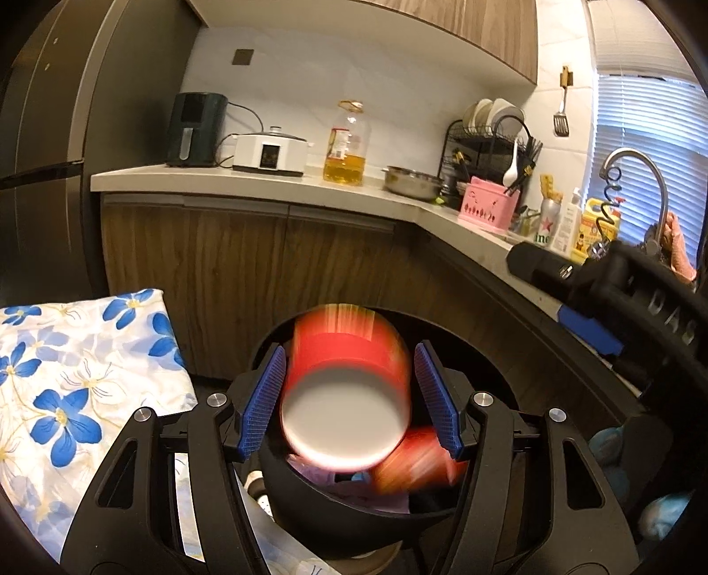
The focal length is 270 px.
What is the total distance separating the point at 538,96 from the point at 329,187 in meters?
1.075

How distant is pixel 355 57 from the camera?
0.919 metres

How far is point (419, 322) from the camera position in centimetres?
28.9

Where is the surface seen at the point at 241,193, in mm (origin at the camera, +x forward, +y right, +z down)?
(601, -270, -218)

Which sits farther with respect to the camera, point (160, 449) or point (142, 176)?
point (142, 176)

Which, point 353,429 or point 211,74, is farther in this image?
point 211,74

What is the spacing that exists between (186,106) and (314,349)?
107.1 cm

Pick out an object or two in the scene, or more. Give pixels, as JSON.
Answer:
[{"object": "bin", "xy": [354, 527]}, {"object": "blue-flowered cloth", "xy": [85, 379]}]

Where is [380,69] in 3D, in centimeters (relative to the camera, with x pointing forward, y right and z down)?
(96.3, 13.6, -98.6)

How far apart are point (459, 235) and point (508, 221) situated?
29.7 centimetres

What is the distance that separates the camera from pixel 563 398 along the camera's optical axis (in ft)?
0.806

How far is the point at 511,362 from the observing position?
1.173 feet

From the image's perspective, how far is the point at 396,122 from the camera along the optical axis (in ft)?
3.588

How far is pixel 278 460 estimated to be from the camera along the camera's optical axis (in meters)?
0.112

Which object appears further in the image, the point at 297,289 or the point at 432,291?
the point at 297,289

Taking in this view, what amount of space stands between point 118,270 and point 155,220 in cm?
23.2

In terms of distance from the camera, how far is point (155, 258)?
24.68 inches

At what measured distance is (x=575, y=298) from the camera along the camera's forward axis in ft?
0.232
